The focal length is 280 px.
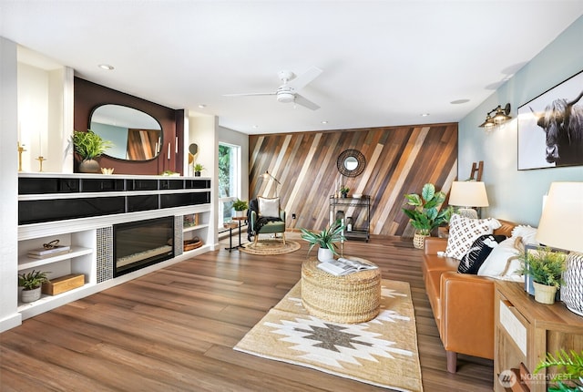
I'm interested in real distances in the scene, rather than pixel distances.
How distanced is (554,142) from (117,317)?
4.21 meters

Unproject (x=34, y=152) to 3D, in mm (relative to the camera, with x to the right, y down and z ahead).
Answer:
(-2889, -486, 3098)

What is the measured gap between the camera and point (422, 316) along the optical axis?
2.62 meters

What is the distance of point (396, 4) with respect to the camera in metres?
1.90

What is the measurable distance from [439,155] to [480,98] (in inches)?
81.6

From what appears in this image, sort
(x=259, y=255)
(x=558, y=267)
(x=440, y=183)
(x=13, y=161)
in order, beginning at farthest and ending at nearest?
1. (x=440, y=183)
2. (x=259, y=255)
3. (x=13, y=161)
4. (x=558, y=267)

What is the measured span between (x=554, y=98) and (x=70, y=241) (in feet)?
16.7

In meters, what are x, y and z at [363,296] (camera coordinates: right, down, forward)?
(0.63, 0.89, 2.43)

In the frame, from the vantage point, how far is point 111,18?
2.12m

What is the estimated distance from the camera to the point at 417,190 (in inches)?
245

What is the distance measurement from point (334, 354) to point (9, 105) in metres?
3.39

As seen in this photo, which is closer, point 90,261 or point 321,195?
point 90,261

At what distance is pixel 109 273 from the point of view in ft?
10.9

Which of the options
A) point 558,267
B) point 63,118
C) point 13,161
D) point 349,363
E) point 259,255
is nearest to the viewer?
point 558,267

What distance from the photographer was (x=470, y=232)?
2.81 meters

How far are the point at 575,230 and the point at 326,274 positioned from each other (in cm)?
169

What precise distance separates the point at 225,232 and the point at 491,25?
5942mm

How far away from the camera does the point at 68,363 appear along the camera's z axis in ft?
6.36

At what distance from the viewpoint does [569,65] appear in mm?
2201

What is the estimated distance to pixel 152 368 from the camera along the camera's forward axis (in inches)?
74.1

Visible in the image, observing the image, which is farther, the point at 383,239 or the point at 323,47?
the point at 383,239

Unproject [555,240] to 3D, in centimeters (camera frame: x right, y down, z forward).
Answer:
(116, 20, 122)

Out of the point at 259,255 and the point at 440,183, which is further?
the point at 440,183
